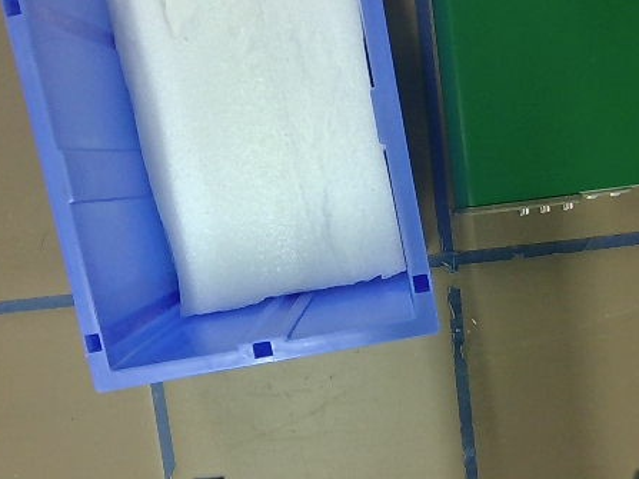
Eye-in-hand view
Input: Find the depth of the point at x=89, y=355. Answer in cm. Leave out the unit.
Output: 39
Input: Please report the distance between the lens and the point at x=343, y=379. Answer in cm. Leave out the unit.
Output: 52
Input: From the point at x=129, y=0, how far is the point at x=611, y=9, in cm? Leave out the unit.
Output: 32
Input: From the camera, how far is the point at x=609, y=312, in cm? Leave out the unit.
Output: 49
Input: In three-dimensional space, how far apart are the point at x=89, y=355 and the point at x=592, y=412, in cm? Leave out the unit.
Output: 37
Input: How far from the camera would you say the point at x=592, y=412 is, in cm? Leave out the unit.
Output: 50
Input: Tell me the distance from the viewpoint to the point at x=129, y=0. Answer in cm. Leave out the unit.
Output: 47
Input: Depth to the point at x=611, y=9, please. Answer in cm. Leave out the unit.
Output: 40
